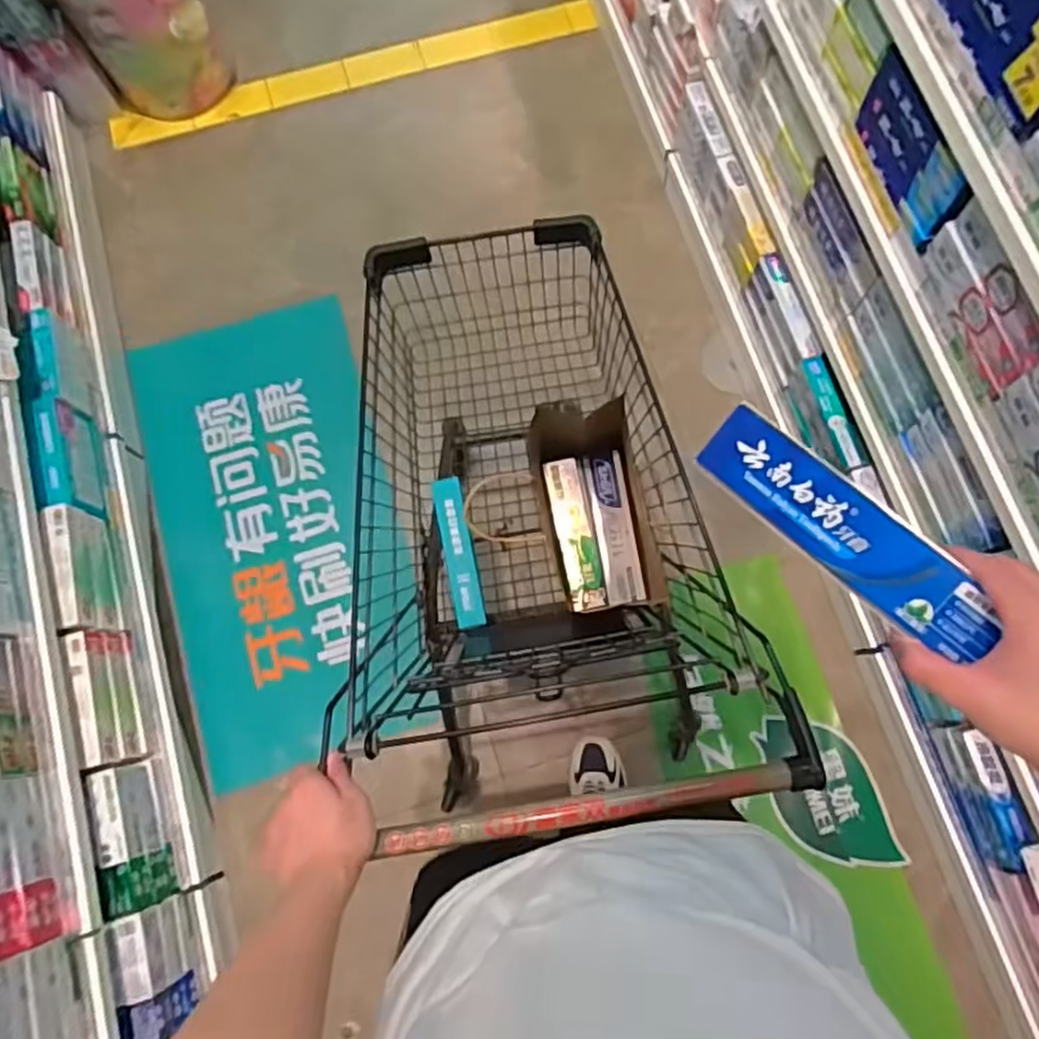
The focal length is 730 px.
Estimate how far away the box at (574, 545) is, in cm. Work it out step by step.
Opposite edges: (558, 459), (590, 612)
Physical size: about 23.3 cm
Size in the image = sqrt((590 - 558)^2 + (612 - 459)^2) = 156 px
Distance from the camera = focal length * physical size / size in the image = 730 * 23.3 / 156 = 109.0 cm
